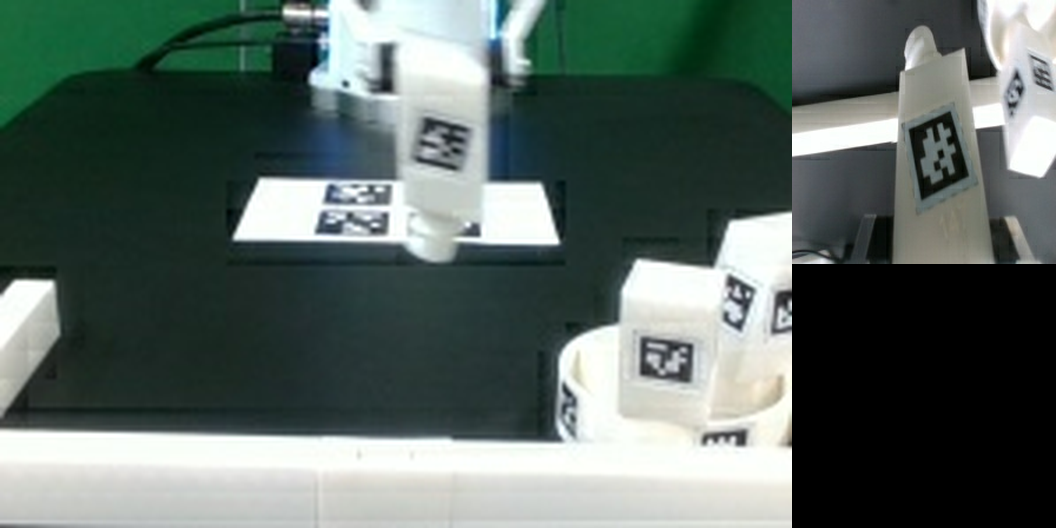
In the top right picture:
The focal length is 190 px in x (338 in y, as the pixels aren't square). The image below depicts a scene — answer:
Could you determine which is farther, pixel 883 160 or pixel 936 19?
pixel 883 160

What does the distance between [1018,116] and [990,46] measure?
51mm

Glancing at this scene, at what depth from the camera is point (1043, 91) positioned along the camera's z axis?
15.6 cm

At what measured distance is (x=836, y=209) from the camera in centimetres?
32.8

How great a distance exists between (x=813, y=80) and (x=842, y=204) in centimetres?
14.4

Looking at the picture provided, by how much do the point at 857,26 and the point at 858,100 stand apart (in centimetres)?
5.1

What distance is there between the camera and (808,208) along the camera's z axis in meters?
0.32

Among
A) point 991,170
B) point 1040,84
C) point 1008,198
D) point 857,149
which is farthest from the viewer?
point 1008,198

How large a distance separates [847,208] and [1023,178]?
12.05 inches

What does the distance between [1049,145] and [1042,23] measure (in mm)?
87

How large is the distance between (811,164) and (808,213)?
8.0 cm

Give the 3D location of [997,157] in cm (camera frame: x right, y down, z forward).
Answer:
(11.4, 2.5, 29.6)

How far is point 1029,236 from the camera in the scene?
1.307ft

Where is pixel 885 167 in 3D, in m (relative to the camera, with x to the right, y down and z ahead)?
(-0.063, 0.034, 0.294)

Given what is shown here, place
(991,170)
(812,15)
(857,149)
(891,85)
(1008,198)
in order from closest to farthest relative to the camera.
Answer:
(812,15), (891,85), (857,149), (991,170), (1008,198)

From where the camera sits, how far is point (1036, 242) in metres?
0.41

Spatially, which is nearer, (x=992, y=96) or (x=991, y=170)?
(x=992, y=96)

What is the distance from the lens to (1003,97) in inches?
7.28

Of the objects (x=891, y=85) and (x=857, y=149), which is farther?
(x=857, y=149)

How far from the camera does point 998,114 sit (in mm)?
222

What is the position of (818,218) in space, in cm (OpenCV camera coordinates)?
(-19.3, 9.0, 33.5)

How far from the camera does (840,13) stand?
197 mm

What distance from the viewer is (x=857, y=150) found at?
0.28 metres
